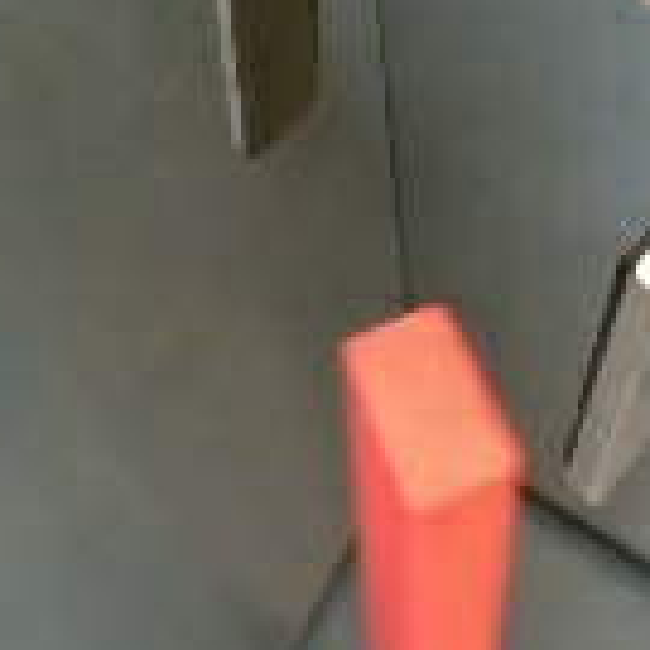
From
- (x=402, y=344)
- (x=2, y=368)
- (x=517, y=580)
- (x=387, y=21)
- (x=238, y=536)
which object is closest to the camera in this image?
(x=402, y=344)

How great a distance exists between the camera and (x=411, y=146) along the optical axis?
13.81 inches

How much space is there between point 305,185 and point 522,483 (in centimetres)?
13.4

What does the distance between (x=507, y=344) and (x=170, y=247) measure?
5.70 inches

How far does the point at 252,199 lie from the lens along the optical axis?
30.8 centimetres

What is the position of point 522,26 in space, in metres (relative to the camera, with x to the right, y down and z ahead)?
(0.085, -0.096, 0.328)

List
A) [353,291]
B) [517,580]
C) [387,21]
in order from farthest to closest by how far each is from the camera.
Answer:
1. [387,21]
2. [353,291]
3. [517,580]

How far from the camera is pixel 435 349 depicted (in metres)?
0.17

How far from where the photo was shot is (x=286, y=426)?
11.88 inches

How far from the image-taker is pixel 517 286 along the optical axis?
1.065 ft

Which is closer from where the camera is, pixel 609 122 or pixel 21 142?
pixel 21 142

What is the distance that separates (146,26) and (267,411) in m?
0.12

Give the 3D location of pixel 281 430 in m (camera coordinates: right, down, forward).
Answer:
(-0.017, 0.032, 0.300)

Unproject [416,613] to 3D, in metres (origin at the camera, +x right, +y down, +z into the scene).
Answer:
(0.022, 0.052, 0.178)

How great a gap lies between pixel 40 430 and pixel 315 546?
111 mm

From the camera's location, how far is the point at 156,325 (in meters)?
0.28

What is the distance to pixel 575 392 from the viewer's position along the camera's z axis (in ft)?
1.02

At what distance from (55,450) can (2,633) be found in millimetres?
46

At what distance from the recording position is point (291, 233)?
31.6 cm

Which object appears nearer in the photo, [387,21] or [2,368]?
[2,368]

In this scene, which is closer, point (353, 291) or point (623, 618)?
point (623, 618)

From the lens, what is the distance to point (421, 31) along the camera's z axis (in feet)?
1.15

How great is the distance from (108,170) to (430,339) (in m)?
0.15
